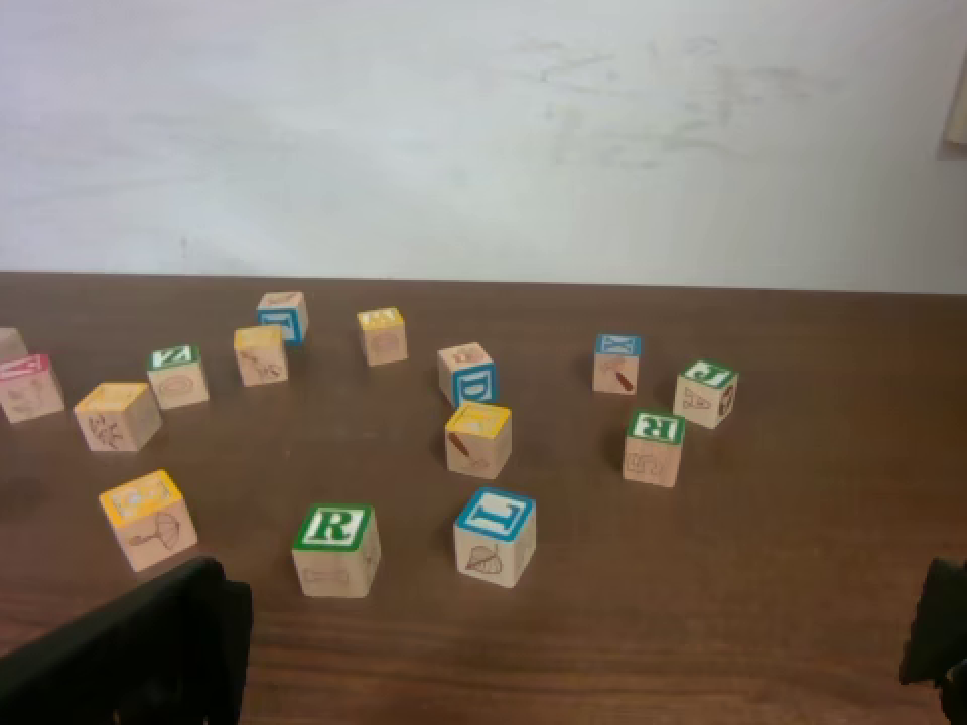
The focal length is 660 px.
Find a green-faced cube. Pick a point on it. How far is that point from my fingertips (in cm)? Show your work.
Where the fingertips would meet: at (549, 600), depth ≈ 9.5 cm
Green-faced cube: at (339, 544), depth ≈ 29.3 cm
Ahead = object depth − fingertip depth = 29.3 − 9.5 = 19.8 cm
Right of the fingertips ≈ -9.5 cm
Down from the fingertips ≈ 4.8 cm
Distance = √(ahead² + right² + down²) = √(19.8² + (-9.5)² + 4.8²) = 22.5 cm
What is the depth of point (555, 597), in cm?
31.4
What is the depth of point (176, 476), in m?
0.383
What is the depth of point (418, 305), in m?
0.597
